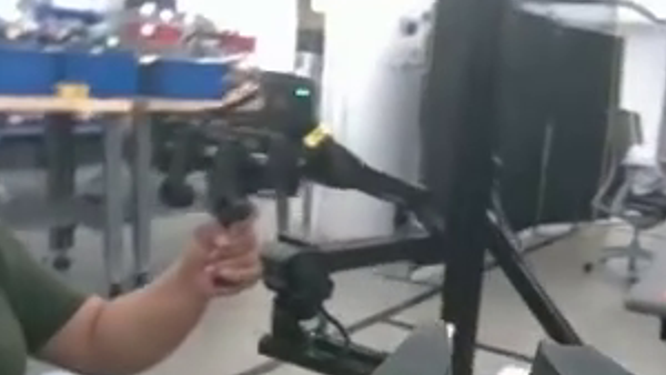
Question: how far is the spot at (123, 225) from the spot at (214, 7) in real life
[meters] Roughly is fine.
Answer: 1.53 m

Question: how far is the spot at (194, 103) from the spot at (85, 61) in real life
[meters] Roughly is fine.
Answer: 0.52 m

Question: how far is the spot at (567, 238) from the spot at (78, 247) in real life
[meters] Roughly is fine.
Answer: 2.91 m

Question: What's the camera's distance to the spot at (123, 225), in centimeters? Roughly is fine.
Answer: 368 cm

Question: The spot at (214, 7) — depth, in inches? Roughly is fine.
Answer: 177 in

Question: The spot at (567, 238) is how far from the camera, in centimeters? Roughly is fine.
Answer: 457 cm

